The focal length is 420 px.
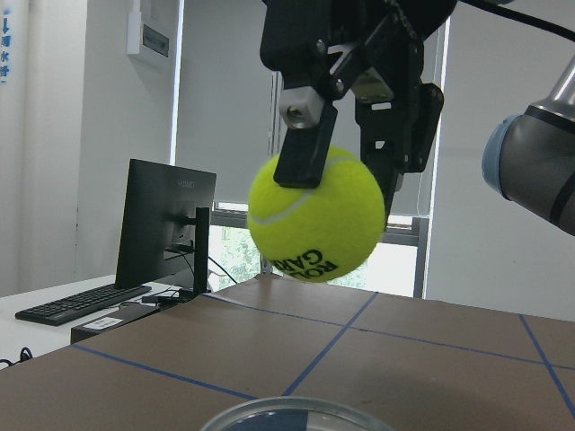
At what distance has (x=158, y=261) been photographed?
111.7cm

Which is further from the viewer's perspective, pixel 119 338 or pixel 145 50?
pixel 145 50

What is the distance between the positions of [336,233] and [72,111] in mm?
2262

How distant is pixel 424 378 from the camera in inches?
27.63

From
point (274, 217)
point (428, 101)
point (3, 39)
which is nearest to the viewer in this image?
point (274, 217)

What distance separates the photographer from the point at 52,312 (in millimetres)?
1124

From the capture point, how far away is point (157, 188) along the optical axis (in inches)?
41.90

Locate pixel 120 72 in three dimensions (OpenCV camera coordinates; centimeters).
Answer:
(-91.3, -79.5, 228.3)

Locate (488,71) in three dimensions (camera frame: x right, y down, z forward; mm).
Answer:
(1046, -761, 2169)

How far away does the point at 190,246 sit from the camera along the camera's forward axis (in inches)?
50.37

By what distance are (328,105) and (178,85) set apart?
2.800 meters

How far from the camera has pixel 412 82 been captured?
0.229 m

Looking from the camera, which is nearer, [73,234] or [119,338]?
[119,338]

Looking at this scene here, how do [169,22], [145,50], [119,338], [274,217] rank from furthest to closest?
[169,22] → [145,50] → [119,338] → [274,217]

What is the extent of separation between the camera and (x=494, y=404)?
62.6cm

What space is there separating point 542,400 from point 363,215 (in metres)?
0.663

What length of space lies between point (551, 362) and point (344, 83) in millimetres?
874

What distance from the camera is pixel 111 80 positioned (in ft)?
7.335

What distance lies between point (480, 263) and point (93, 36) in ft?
7.610

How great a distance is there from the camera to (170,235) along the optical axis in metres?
1.164

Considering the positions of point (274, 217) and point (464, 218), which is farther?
point (464, 218)

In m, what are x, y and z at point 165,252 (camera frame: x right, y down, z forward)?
(-0.335, 0.098, 1.147)

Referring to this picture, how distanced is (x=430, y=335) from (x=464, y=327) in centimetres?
12.7
